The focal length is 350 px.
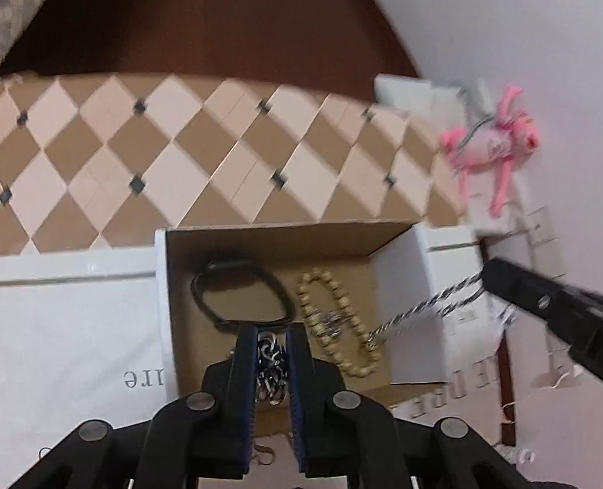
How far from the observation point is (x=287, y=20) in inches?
43.60

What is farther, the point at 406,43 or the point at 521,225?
the point at 406,43

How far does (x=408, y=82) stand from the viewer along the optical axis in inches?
31.87

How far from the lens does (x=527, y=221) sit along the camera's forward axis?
750 mm

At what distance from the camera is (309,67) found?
1.044m

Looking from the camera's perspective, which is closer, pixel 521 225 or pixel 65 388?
pixel 65 388

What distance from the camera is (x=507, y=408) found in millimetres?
779

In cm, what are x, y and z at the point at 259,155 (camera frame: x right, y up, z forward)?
(-3.7, 8.0, 30.4)

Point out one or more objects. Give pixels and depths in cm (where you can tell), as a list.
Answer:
- black bracelet [240, 296]
- open cardboard box [408, 304]: 25.6 cm
- small hook [262, 455]: 22.0 cm
- white cloth [37, 367]: 18.3 cm
- gold bead bracelet [325, 310]
- silver chain [273, 370]

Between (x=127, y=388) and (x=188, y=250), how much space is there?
0.108 m

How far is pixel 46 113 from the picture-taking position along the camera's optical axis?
0.243 meters

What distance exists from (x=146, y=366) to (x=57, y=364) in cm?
6.7

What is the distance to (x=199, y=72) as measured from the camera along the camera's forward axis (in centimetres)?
88.6

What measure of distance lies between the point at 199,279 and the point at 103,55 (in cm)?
96.4

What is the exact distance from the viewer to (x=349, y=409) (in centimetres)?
7.7

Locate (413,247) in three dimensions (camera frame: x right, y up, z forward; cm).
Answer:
(8.3, -0.3, 24.9)

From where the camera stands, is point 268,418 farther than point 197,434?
Yes

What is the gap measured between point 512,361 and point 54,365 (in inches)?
38.96
